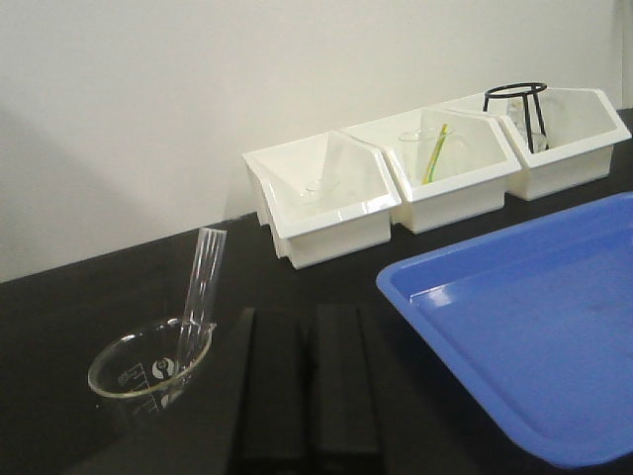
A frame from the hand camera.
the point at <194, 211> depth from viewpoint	31.7 inches
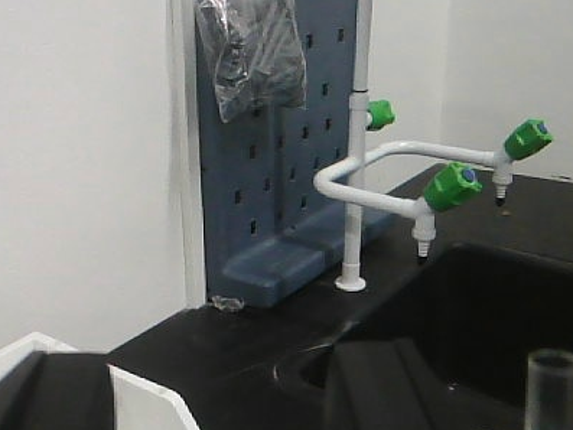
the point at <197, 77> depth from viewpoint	34.3 inches
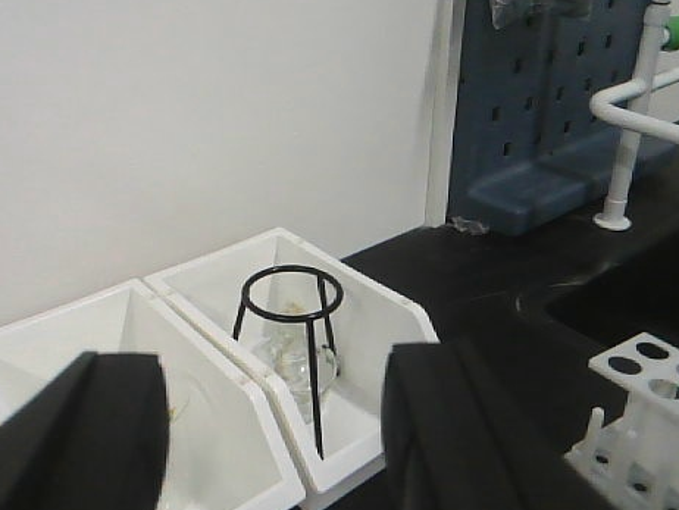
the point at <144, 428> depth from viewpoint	4.0 inches
